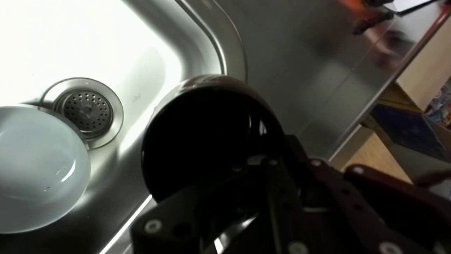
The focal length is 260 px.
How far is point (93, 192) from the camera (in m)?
0.448
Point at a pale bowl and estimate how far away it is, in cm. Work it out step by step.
Position in the image: (38, 169)
Edges: (45, 108), (45, 226)
Apparent span = 226 - 108 = 118 px
Physical span: about 17.8 cm
Depth = focal length * physical span / apparent span = 260 * 17.8 / 118 = 39.2 cm
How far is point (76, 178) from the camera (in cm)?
40.2
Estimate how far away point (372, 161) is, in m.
0.391
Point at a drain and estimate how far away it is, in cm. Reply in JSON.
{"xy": [86, 109], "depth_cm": 40.8}
